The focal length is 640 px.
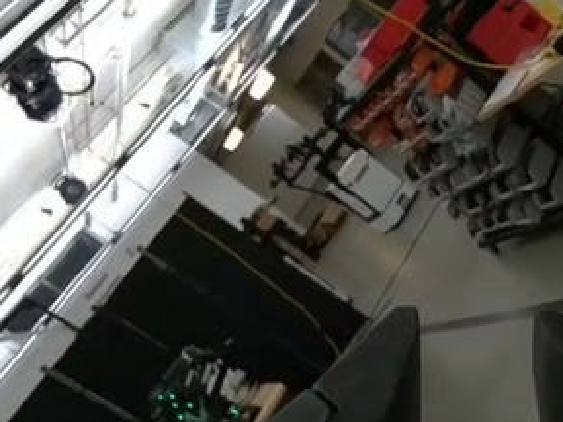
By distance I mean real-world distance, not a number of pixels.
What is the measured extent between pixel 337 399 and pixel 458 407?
10.692 ft

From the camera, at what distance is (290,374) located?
4.59 metres

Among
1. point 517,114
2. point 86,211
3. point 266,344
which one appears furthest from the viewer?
point 86,211

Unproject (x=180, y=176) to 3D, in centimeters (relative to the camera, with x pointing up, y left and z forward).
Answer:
(27.8, 79.7, 554.0)

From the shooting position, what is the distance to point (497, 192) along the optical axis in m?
3.37

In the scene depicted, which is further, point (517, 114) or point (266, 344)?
point (266, 344)

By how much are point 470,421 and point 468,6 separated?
2.00 m

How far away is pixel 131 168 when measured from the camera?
5.60m

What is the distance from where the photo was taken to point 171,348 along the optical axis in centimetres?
444.1

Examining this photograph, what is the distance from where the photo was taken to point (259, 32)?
5.67m

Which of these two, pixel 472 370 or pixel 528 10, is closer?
pixel 528 10

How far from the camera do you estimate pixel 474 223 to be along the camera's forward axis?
12.016 feet

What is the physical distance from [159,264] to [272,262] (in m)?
0.81

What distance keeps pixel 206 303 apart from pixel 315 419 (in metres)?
4.67

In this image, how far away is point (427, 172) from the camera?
3590mm

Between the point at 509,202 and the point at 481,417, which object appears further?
the point at 509,202

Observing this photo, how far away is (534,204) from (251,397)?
1742mm

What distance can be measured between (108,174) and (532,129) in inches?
140.77

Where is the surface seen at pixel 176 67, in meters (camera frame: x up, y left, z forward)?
(1.235, 0.863, 5.807)

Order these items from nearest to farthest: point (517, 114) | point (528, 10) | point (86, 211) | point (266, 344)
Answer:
point (528, 10)
point (517, 114)
point (266, 344)
point (86, 211)

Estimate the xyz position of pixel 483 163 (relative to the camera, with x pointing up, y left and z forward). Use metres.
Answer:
(0.258, -1.071, 3.251)

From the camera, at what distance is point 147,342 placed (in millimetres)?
4435

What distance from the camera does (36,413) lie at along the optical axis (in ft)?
13.18
